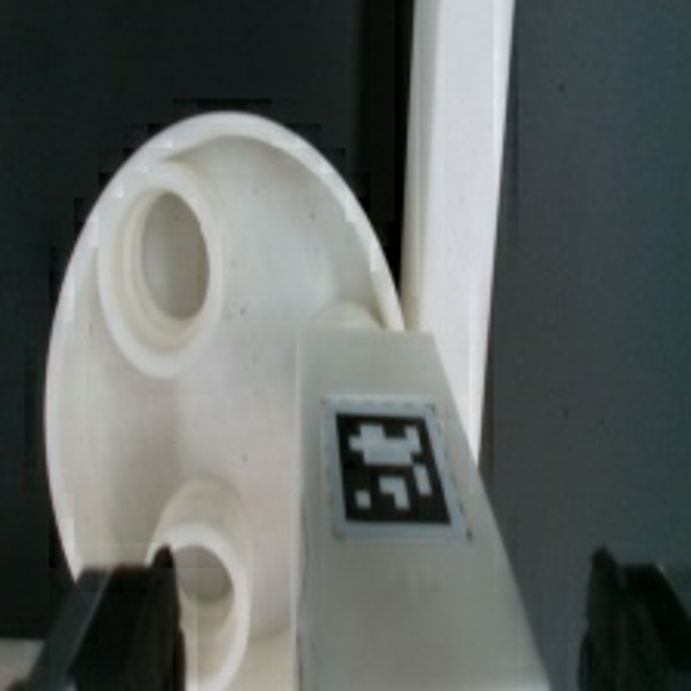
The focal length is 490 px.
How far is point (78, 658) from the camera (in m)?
0.065
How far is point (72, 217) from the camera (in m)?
0.155
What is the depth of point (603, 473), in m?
0.186
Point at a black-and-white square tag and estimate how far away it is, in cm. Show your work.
Location: (390, 476)
Endpoints: (328, 467), (445, 467)
Apparent span = 445 - 328 = 117 px
Real span ≈ 2.4 cm
Depth = focal length * real span / apparent span = 490 * 2.4 / 117 = 10.1 cm
